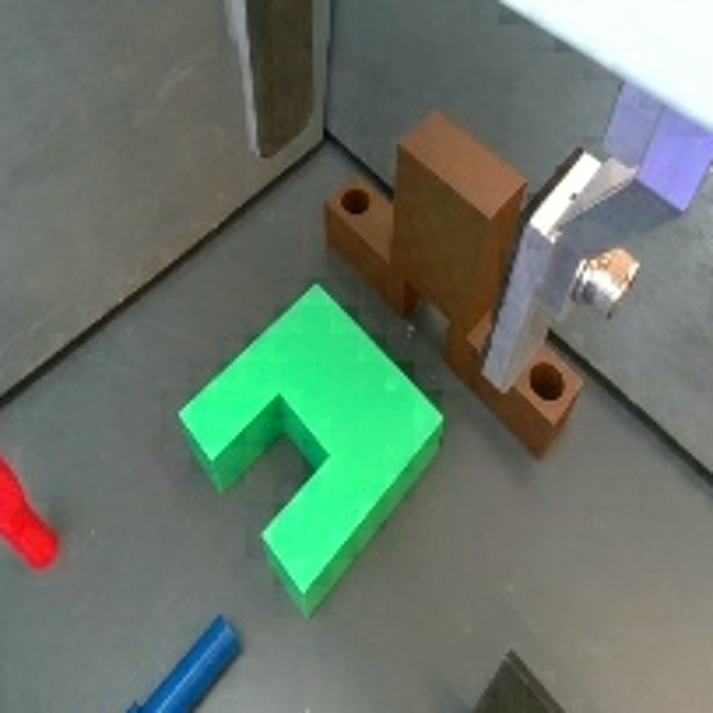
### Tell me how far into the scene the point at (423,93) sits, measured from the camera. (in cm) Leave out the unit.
39.2

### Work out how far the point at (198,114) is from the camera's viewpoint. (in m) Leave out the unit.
0.370

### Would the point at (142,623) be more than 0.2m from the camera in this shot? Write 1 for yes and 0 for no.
1

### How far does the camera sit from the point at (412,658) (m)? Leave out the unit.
0.267

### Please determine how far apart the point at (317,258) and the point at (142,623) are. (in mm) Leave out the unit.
202

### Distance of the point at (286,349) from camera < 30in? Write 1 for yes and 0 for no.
1

